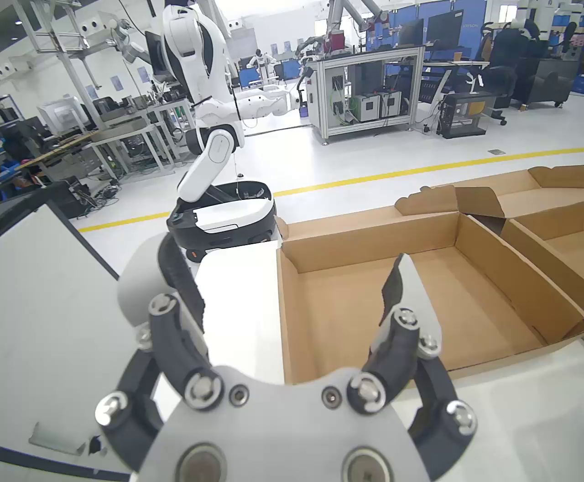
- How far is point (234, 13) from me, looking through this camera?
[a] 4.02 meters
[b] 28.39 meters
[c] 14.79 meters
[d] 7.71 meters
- a
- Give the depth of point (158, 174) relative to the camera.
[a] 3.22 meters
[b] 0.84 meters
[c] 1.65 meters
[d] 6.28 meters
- a
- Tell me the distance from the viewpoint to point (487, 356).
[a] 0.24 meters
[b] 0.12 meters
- a
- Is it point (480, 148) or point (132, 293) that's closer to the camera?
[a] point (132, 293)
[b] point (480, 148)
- a
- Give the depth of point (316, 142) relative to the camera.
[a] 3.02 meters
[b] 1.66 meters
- a
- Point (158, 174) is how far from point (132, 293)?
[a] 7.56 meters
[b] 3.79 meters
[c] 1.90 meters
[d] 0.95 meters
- b
